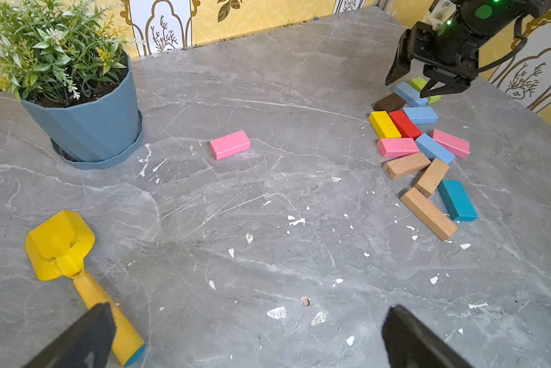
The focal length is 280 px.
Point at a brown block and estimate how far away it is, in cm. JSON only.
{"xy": [438, 222], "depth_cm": 38.4}
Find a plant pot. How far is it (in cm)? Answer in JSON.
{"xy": [96, 129], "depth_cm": 34.5}
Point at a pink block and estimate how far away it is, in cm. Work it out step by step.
Pixel: (234, 143)
Edge pixels: (212, 151), (248, 138)
Span in the image = √((248 − 212)² + (151 − 138)²) = 38 px
Physical span ≈ 6.2 cm
Distance from the camera = focal length × physical span ÷ span in the image = 280 × 6.2 ÷ 38 = 45.7 cm
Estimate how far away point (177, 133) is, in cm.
46.2
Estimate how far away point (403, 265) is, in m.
0.359
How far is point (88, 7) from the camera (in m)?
0.305
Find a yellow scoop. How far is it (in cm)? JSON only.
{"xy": [60, 241], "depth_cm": 32.2}
